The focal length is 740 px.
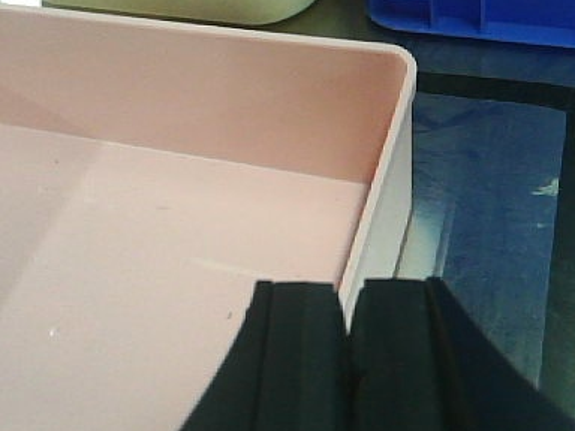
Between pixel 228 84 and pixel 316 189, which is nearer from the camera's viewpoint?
pixel 228 84

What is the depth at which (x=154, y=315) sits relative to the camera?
14.88 inches

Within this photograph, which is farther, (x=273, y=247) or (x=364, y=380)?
(x=273, y=247)

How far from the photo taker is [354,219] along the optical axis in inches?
15.02

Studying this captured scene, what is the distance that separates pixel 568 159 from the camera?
380 millimetres

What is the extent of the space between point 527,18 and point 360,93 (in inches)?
5.77

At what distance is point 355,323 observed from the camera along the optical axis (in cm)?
10.5

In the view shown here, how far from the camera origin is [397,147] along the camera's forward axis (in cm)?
29.1

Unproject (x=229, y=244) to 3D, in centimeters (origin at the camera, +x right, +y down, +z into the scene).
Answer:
(-2.9, 1.5, 38.9)

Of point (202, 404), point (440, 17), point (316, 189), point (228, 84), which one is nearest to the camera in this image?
point (202, 404)

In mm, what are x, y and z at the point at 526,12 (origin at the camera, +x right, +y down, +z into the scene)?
(137, -116, 408)

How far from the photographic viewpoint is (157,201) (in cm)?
41.3

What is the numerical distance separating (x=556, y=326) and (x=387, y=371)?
268 mm

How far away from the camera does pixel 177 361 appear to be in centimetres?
36.3

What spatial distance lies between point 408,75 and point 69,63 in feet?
0.609

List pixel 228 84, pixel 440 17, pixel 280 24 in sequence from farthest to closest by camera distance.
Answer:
pixel 280 24
pixel 440 17
pixel 228 84

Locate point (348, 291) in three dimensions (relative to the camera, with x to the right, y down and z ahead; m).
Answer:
(0.021, 0.025, 0.253)

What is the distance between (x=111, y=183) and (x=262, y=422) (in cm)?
35.5

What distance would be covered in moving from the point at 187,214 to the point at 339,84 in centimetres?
12.2

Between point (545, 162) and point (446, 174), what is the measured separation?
0.171 ft

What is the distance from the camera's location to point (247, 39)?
325mm

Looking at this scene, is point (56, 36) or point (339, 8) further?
point (339, 8)

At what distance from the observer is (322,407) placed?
0.287ft
